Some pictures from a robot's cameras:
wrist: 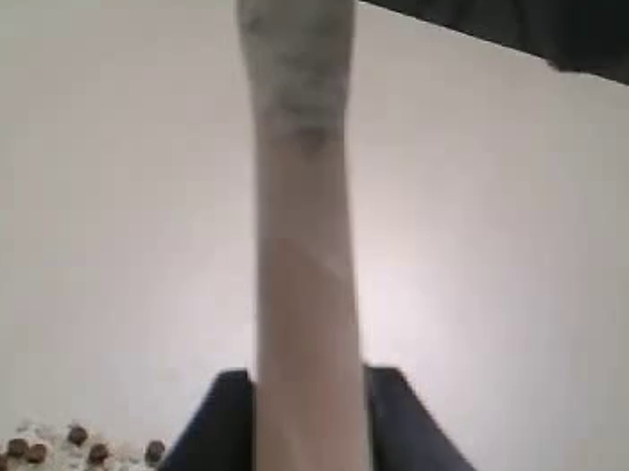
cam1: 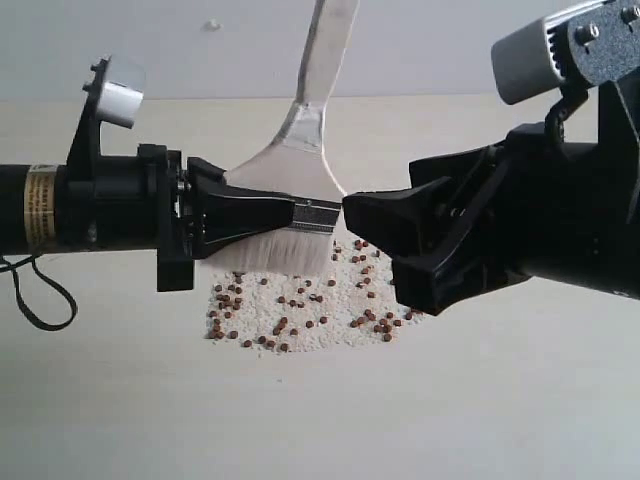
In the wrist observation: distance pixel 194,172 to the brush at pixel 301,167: 0.437 metres
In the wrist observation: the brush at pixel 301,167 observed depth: 0.100 metres
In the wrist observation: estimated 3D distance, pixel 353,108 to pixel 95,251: 0.271 metres
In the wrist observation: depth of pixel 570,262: 0.553 metres
